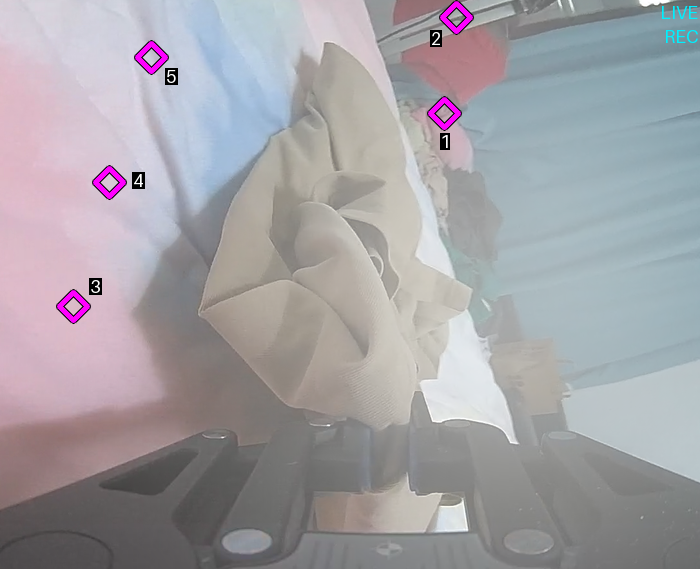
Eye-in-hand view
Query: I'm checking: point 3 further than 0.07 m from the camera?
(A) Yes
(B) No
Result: A
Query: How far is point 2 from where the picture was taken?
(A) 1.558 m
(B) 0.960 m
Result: B
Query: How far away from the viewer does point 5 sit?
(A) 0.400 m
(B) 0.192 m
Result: B
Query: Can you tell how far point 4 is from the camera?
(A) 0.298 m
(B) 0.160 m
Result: B
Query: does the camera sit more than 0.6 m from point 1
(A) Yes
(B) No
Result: A
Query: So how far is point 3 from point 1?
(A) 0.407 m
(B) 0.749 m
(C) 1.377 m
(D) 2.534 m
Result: C
